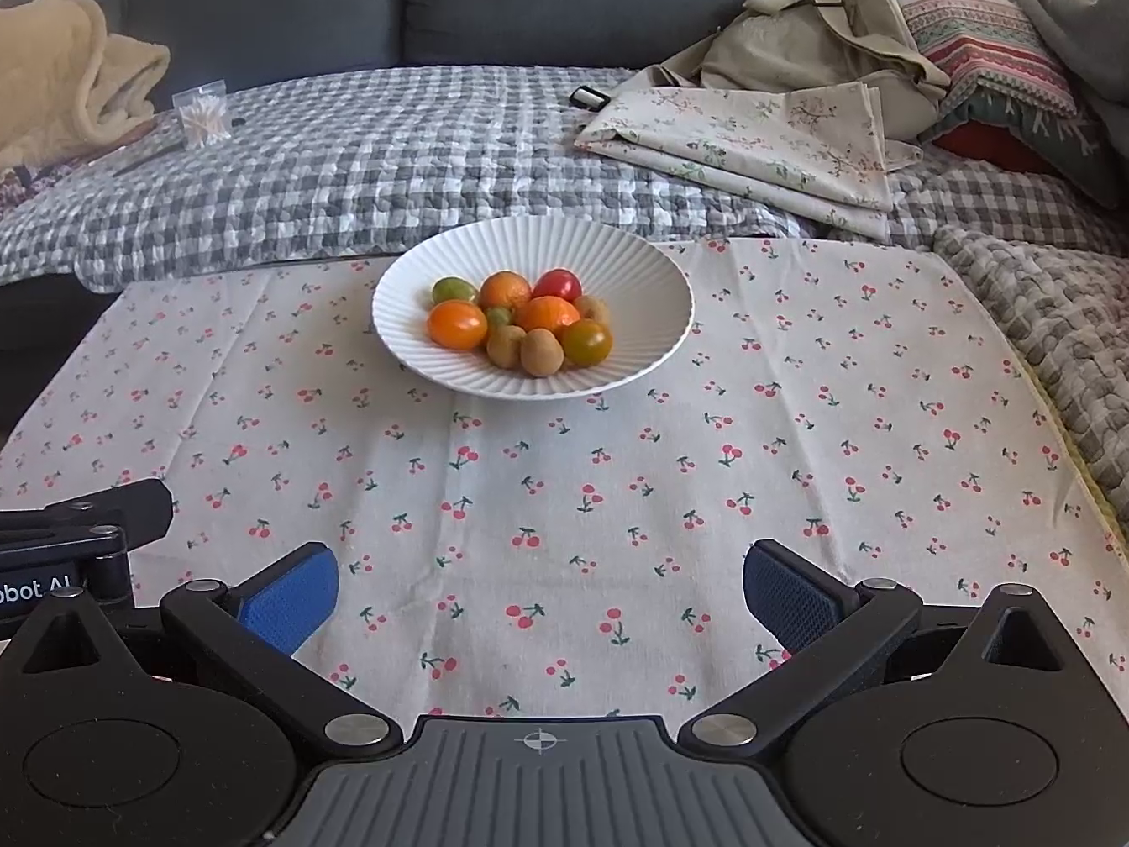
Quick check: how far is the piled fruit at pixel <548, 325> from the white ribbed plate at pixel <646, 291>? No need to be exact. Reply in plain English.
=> Just about 90 mm.
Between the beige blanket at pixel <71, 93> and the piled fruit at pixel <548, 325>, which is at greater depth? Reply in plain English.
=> My answer is the beige blanket.
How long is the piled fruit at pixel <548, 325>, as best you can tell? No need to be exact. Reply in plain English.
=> I'd say 120 mm.
